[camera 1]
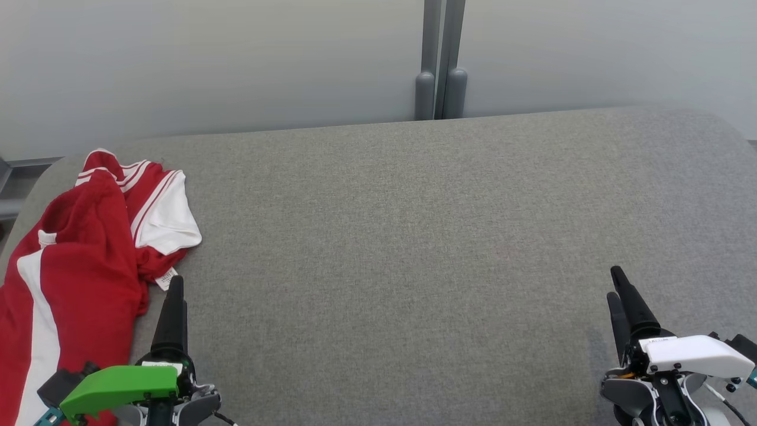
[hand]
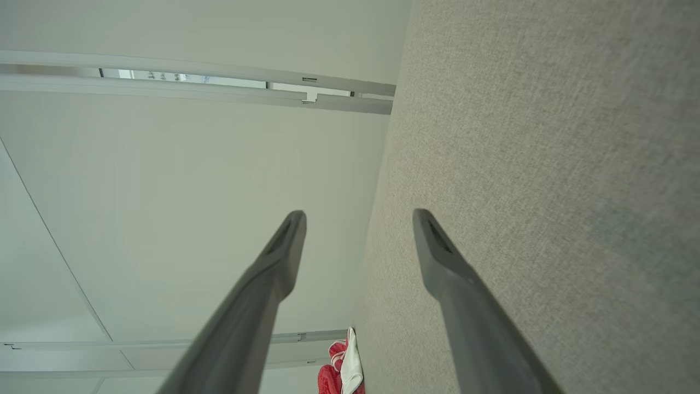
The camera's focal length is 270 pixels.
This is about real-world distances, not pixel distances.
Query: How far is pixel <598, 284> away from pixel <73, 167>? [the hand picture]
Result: around 102.0 cm
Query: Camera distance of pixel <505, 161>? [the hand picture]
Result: around 16.2 cm
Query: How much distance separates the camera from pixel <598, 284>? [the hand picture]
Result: around 11.2 cm
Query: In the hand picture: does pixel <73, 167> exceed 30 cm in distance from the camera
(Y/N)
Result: Y
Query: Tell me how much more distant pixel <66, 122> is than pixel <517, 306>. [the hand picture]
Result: around 47.6 cm
